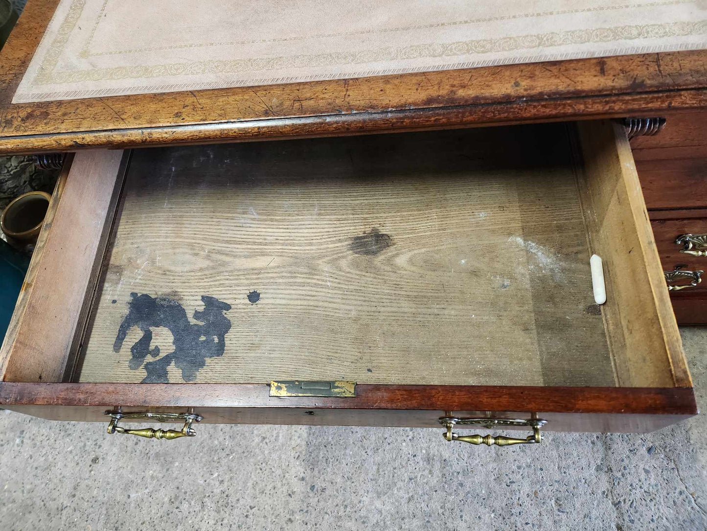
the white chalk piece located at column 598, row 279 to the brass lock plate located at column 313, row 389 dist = 35.3 cm
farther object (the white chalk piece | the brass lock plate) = The white chalk piece
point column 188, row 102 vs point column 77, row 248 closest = Point column 188, row 102
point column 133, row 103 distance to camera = 63.6 cm
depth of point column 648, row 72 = 56.4 cm
